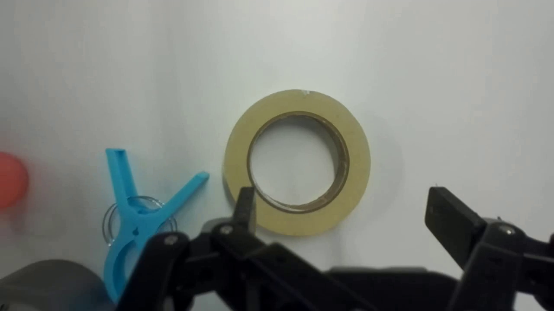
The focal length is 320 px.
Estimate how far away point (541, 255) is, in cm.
10.9
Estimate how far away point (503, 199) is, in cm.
28.0
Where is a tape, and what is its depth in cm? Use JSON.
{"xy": [304, 219], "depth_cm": 25.5}
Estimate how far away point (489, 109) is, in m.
0.275
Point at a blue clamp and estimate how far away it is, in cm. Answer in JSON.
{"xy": [141, 223], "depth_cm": 24.7}
